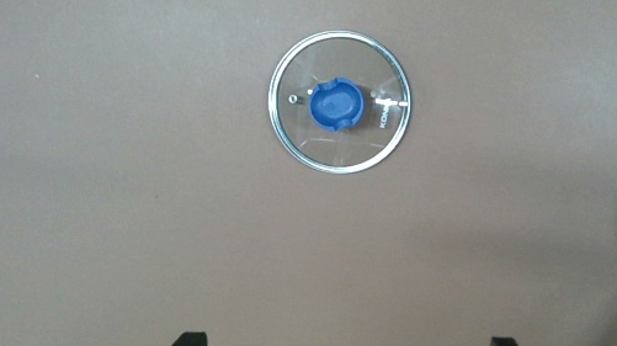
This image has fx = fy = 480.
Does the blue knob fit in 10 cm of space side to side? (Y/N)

Y

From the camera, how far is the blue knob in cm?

54 cm

